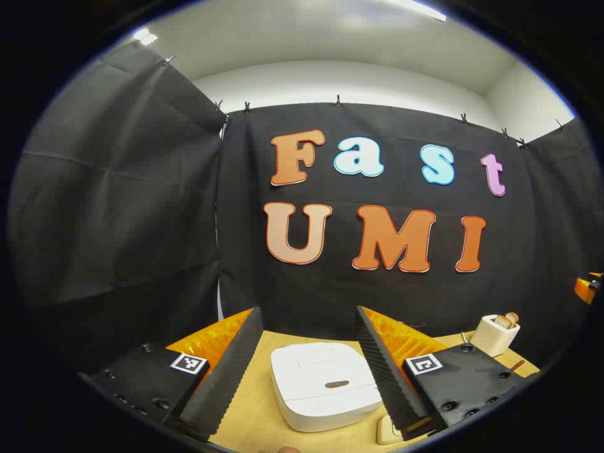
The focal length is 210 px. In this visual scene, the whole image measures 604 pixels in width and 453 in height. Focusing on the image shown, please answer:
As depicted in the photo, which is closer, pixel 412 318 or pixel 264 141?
pixel 412 318

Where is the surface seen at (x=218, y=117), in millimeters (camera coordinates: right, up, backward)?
(-471, 694, -900)

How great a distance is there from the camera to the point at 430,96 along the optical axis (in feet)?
2.714

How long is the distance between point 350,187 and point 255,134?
61.2cm

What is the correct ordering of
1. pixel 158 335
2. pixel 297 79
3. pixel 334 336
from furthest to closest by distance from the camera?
pixel 297 79 → pixel 334 336 → pixel 158 335

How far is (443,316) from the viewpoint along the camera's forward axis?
0.719 metres

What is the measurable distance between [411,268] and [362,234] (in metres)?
0.288

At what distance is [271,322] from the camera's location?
0.942 metres

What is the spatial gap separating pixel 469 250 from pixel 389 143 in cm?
70.2

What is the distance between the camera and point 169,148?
1.956ft

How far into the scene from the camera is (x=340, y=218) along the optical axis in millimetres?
858

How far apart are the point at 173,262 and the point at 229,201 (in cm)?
48.0

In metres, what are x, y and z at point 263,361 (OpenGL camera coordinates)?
(-0.148, -0.575, -0.587)

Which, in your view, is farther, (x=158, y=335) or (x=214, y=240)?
(x=214, y=240)

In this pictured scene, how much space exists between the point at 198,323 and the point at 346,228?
2.724 feet

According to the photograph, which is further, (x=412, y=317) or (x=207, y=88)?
(x=207, y=88)

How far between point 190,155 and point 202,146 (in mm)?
113

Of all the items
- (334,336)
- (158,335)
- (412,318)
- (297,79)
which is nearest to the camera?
(158,335)

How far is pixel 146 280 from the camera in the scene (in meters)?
0.482

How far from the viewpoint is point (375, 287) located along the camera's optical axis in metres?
0.813

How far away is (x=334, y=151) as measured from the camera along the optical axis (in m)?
0.880

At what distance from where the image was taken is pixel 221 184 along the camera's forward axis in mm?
993

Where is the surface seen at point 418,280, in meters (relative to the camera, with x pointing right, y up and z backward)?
(0.524, -0.277, -0.766)
